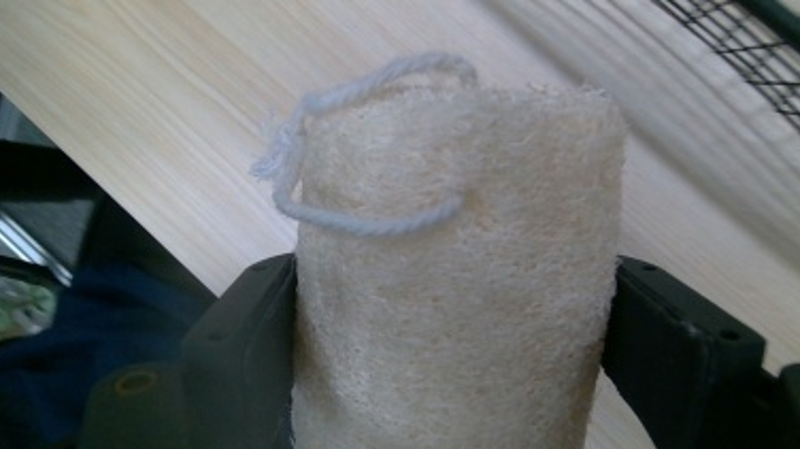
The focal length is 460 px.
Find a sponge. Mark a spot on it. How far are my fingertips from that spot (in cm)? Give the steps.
Where the fingertips would meet: at (442, 282), depth ≈ 11.2 cm
Sponge: at (456, 309), depth ≈ 7.2 cm
Ahead = object depth − fingertip depth = 7.2 − 11.2 = -4.0 cm
Right of the fingertips ≈ -0.1 cm
Down from the fingertips ≈ 0.2 cm
Total distance = √(ahead² + right² + down²) = √((-4.0)² + (-0.1)² + 0.2²) = 4.0 cm
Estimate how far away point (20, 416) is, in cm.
32.4
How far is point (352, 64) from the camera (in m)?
0.19
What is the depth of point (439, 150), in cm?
6.6
